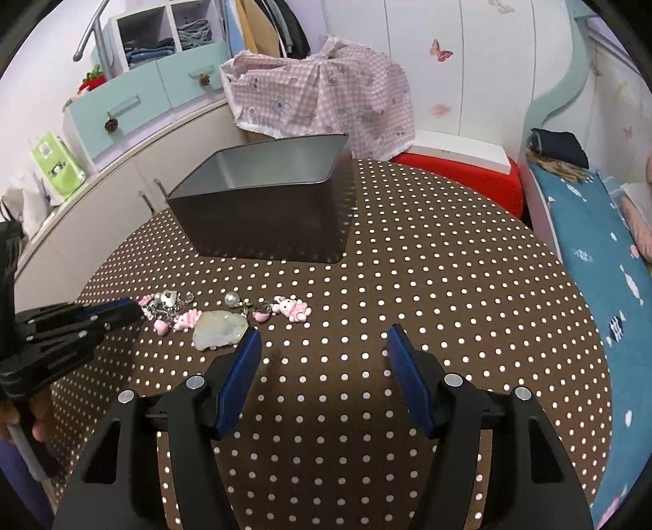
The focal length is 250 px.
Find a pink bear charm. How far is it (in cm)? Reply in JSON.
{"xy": [297, 312], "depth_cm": 15.9}
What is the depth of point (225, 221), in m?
0.18
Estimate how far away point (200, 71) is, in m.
0.70
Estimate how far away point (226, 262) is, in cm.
21.1
